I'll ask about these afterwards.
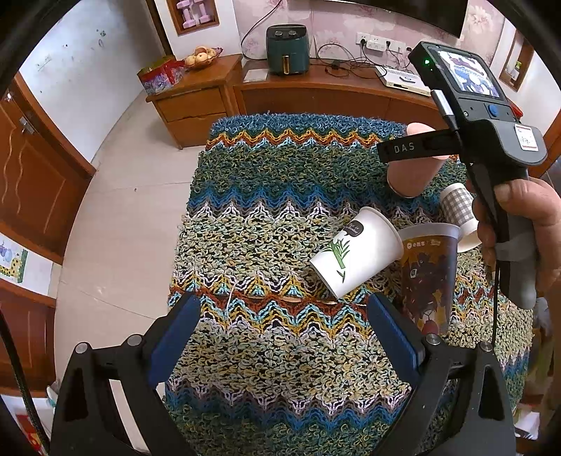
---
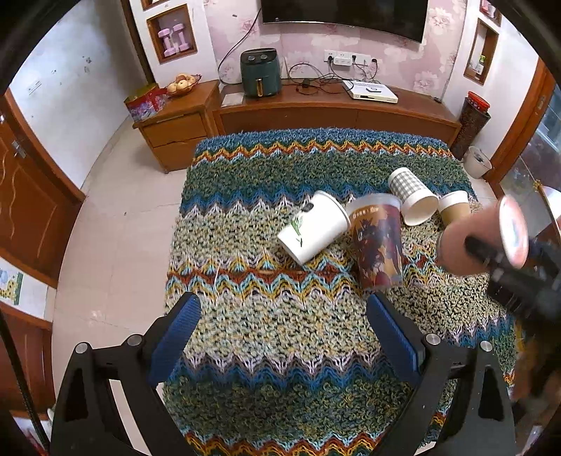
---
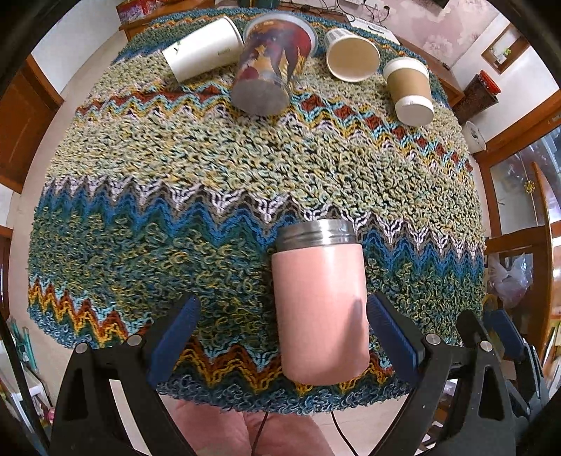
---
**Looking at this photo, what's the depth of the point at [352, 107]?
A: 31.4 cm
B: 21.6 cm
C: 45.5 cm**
B: 21.6 cm

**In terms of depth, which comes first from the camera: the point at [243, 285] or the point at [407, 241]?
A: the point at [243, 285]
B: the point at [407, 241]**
A: the point at [243, 285]

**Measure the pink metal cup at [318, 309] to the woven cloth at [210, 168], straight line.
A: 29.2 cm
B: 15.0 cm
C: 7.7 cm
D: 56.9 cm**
B: 15.0 cm

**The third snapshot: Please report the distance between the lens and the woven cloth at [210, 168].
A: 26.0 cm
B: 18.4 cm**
B: 18.4 cm

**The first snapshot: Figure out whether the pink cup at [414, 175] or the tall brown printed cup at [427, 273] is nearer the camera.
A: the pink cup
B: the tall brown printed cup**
B: the tall brown printed cup

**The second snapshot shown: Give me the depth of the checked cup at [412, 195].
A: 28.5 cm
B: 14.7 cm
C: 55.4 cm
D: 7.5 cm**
A: 28.5 cm

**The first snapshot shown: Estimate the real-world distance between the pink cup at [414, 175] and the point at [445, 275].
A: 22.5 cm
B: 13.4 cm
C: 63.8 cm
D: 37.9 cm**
B: 13.4 cm

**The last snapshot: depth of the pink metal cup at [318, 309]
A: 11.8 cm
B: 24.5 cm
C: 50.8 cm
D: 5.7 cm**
A: 11.8 cm

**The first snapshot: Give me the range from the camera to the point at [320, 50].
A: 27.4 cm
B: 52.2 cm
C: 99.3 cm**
C: 99.3 cm

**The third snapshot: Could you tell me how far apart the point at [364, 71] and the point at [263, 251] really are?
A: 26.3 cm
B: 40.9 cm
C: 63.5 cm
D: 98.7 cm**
A: 26.3 cm

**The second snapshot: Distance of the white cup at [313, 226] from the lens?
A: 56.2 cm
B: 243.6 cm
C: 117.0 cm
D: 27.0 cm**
D: 27.0 cm

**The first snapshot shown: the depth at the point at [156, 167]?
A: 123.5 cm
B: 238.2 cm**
A: 123.5 cm

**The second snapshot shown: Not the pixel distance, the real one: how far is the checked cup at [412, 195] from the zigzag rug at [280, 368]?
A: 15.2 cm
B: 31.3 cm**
B: 31.3 cm

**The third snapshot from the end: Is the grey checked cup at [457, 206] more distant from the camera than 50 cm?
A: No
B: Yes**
A: No

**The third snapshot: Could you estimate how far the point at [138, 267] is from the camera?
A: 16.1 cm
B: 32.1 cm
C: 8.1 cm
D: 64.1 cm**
A: 16.1 cm

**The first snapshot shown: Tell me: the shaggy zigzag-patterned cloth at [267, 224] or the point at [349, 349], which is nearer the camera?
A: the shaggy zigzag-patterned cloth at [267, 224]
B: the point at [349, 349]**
B: the point at [349, 349]

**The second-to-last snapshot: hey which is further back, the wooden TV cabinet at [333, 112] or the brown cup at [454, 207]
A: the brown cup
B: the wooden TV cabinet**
B: the wooden TV cabinet

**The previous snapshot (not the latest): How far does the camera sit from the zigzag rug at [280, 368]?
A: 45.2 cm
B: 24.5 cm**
B: 24.5 cm

